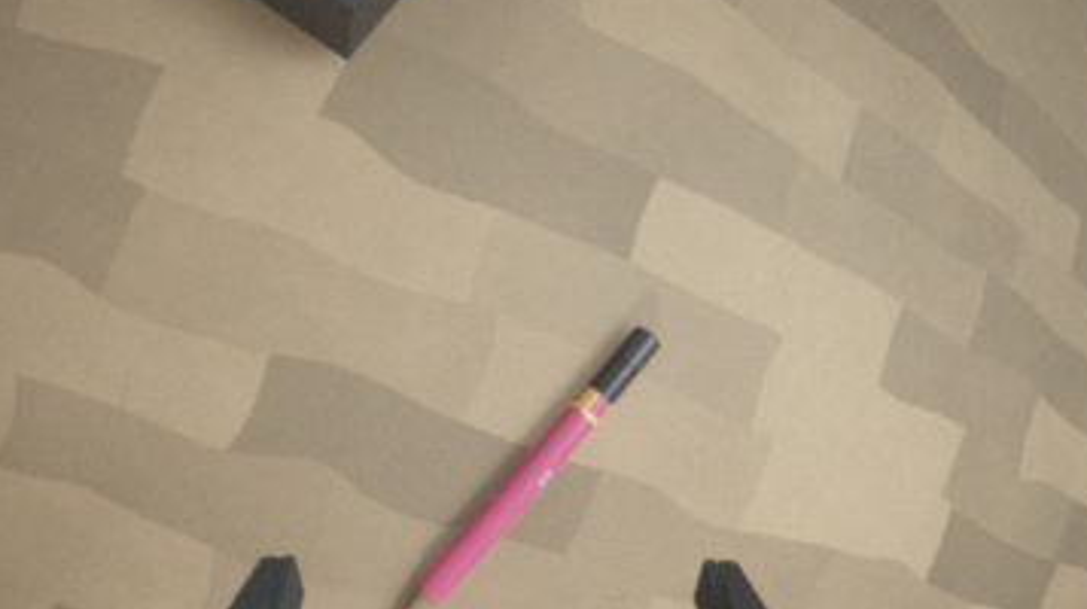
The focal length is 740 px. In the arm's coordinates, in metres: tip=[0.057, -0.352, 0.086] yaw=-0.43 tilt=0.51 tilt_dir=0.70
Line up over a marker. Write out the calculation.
Marker: pixel (528, 476)
Going straight down, the gripper lands at: (413, 441)
Error right in the image: about 0.036 m
Error up in the image: about -0.011 m
Image right, in the arm's axes = (cos(yaw), sin(yaw)) = (cos(-0.43), sin(-0.43)) = (0.909, -0.417)
Image up, in the arm's axes = (-sin(yaw), cos(yaw)) = (0.417, 0.909)
Move = error right * image right + error up * image up = 0.036 * (0.909, -0.417) + (-0.011) * (0.417, 0.909) = (0.028, -0.025) m
New position = tip + move = (0.057, -0.352) + (0.028, -0.025) = (0.085, -0.377) m
Distance to move = sqrt(0.028^2 + (-0.025)^2) = 0.038 m
Lined up before moving (within 0.02 m)? 0.038 >= 0.02, so no
